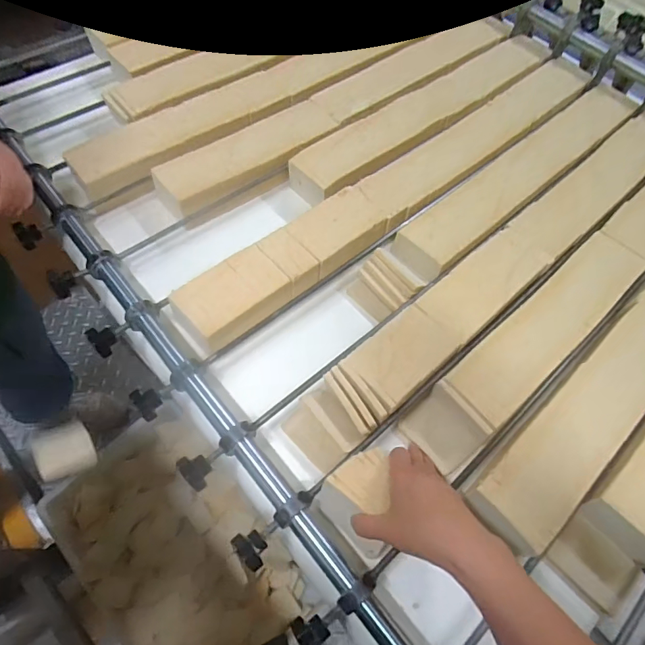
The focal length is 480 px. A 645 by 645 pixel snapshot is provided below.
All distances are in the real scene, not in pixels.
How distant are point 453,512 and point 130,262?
50.0 cm

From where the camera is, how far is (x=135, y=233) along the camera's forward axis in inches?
26.34

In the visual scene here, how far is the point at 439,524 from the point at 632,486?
23.7 centimetres

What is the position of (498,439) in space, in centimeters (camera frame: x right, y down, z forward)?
(18.0, 12.0, 48.9)

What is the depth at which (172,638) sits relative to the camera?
106.7 cm

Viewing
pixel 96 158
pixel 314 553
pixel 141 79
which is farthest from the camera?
pixel 141 79

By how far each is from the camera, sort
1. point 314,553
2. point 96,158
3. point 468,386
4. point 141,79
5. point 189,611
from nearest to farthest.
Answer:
point 314,553 < point 468,386 < point 96,158 < point 141,79 < point 189,611

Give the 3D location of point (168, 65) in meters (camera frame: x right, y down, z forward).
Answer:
(-0.248, -0.412, 0.765)

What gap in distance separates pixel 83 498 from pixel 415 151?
44.79 inches

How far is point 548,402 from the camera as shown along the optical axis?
50.9 cm

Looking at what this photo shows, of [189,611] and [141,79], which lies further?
[189,611]

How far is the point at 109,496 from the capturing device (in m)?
1.226

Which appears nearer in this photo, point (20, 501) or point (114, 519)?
point (114, 519)

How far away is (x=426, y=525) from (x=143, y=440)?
3.579 ft

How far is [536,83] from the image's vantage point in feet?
2.630

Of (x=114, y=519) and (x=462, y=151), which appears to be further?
(x=114, y=519)

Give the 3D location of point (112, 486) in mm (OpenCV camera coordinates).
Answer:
(-544, 424, 1238)

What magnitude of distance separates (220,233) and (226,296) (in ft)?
0.598

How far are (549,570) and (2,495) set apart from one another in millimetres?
1359

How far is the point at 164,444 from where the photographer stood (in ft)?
4.290

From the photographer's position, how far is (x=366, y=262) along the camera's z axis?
2.049ft

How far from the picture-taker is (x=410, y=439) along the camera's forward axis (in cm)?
53.6

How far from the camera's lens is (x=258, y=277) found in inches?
22.38
